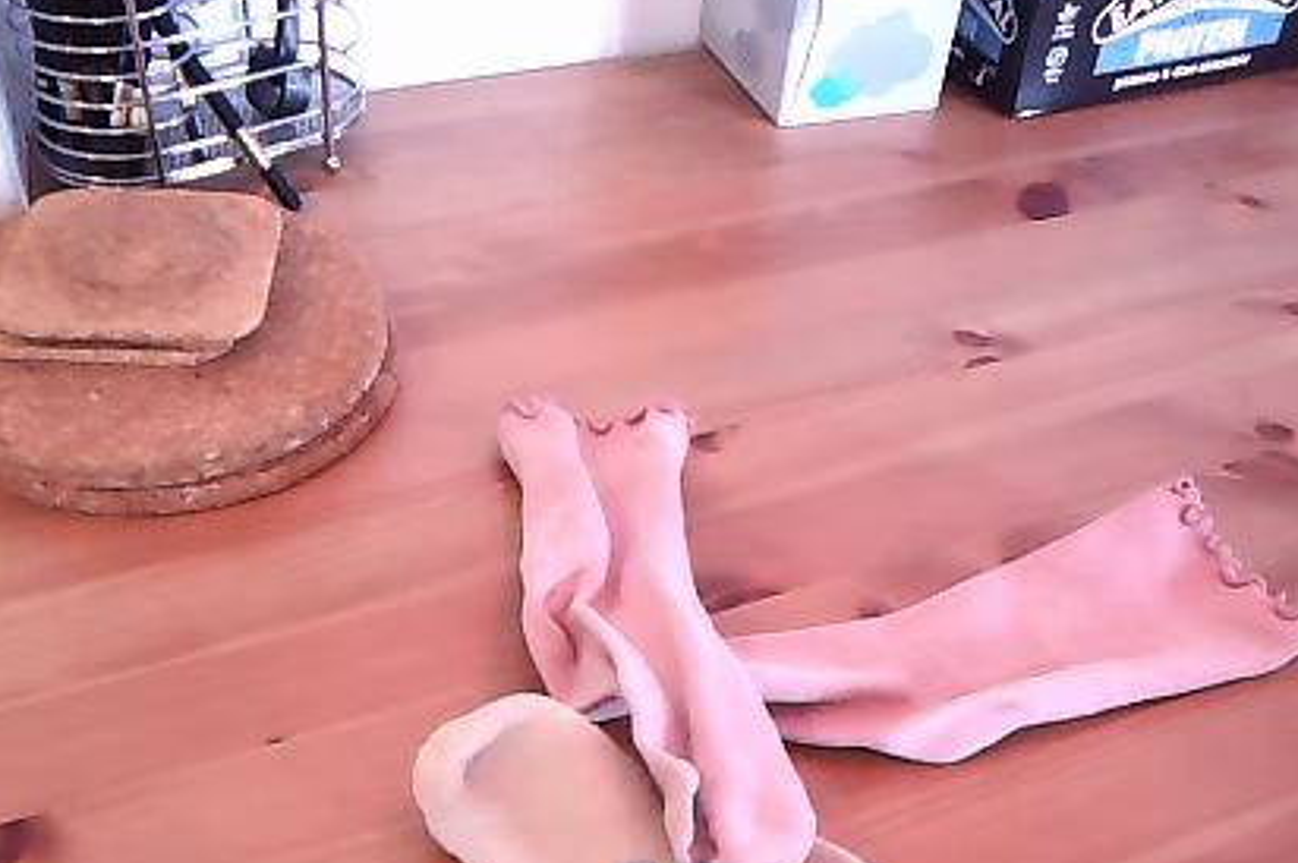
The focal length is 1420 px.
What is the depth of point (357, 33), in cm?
72.7
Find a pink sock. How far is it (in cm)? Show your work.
Location: (615, 628)
Opposite edges: (542, 679), (710, 625)
Span in pixels = sqrt((710 - 542)^2 + (679 - 625)^2) = 176 px
Real span ≈ 5.4 cm
Depth = focal length * real span / span in pixels = 1420 * 5.4 / 176 = 43.6 cm
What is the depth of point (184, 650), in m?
0.464
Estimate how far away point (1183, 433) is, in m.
0.584
